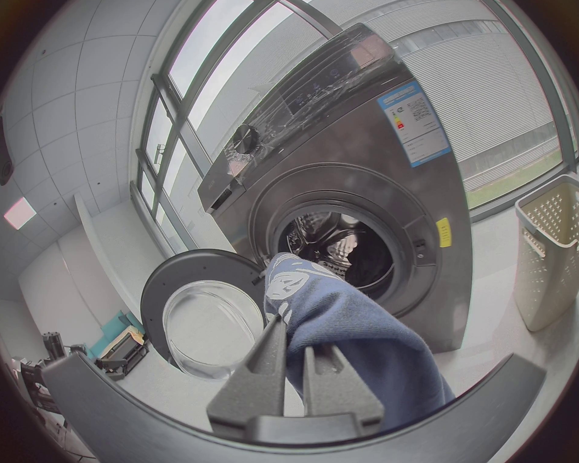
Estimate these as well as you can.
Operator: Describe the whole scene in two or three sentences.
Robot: A wide-angle wrist view shows a two-jaw gripper holding blue fabric with a pale print near a dark grey front loader whose round door is open. A pale perforated basket stands on the right, and some dark equipment and a teal item are off to the left. Large windows behind the machine look out on a building with ribbed walls.
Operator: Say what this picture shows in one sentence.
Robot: A gripper holds a piece of blue fabric in front of an open front-loading washing machine in a room with large windows.
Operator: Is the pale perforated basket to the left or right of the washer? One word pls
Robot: Right
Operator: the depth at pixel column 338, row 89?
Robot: About 16.9 centimetres.
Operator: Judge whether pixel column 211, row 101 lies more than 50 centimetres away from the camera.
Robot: Yes.
